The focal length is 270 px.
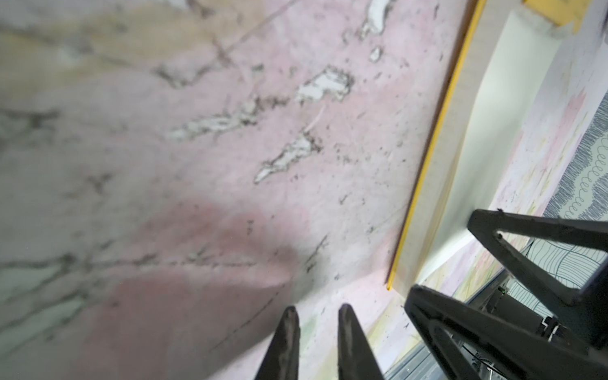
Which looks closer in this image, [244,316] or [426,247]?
[244,316]

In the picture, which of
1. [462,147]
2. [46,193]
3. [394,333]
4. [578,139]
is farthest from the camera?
[578,139]

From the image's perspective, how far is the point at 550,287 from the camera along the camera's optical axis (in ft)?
0.499

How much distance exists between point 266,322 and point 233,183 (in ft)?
0.174

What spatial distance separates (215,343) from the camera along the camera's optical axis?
0.277 ft

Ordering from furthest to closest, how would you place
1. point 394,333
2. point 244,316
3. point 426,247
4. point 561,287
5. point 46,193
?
point 394,333 → point 561,287 → point 426,247 → point 244,316 → point 46,193

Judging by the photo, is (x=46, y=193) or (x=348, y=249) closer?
(x=46, y=193)

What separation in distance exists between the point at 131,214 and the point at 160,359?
4.1cm

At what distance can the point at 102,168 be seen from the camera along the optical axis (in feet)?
0.158

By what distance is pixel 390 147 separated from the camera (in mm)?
97

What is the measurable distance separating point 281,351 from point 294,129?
5.5cm

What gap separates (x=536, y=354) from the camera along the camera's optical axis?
86 millimetres

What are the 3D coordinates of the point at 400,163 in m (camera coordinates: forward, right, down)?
(0.107, 0.039, -0.010)

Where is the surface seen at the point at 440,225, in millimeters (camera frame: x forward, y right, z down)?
(130, 66, 16)

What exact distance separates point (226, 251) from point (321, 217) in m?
0.032

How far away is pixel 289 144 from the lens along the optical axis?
0.070 metres

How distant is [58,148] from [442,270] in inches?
9.05

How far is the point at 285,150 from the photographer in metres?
0.070

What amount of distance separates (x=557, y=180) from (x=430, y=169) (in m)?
0.541

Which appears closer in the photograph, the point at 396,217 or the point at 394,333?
the point at 396,217

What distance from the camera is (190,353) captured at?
0.080 metres

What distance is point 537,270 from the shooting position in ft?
0.514

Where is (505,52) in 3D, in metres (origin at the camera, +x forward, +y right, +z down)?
(0.095, 0.076, -0.049)
